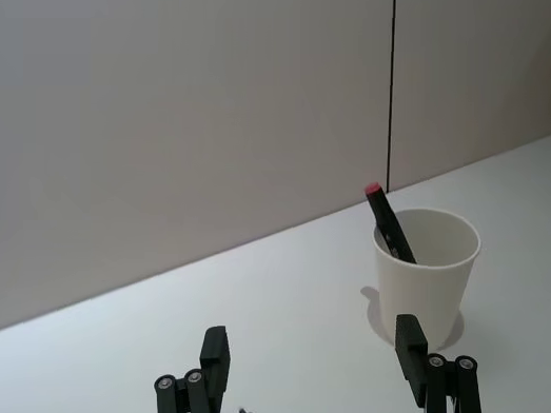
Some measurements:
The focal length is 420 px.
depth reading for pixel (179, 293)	18.4 in.
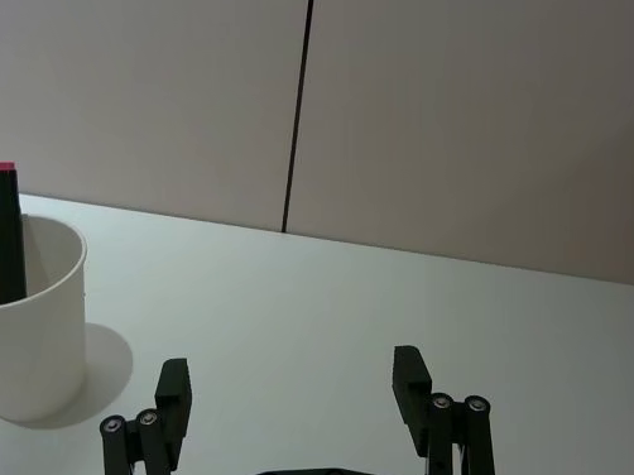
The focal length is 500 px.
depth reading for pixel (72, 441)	12.3 in.
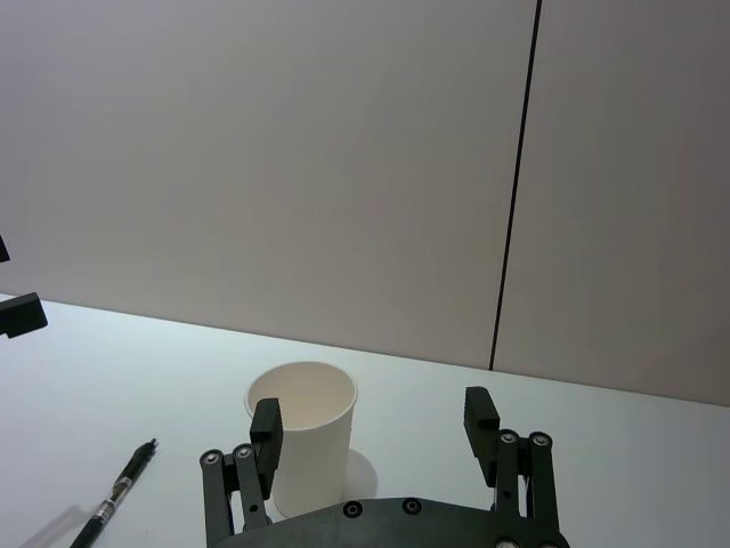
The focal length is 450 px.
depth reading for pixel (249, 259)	24.0 in.
